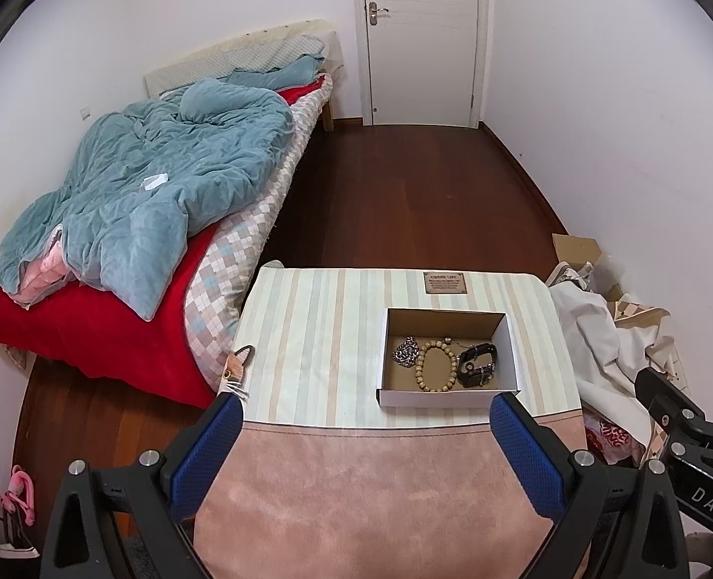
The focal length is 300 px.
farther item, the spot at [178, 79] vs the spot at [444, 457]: the spot at [178, 79]
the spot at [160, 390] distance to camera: 60.3 cm
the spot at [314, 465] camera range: 34.7 cm
